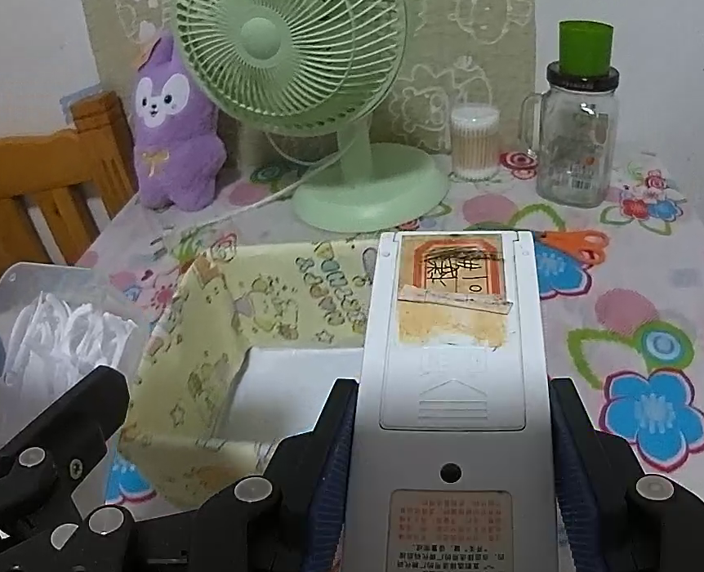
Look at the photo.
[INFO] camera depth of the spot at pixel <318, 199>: 53 centimetres
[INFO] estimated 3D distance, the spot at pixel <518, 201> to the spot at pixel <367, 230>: 16 centimetres
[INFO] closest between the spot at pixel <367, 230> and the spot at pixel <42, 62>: The spot at pixel <367, 230>
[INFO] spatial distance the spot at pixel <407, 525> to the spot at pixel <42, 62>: 82 centimetres
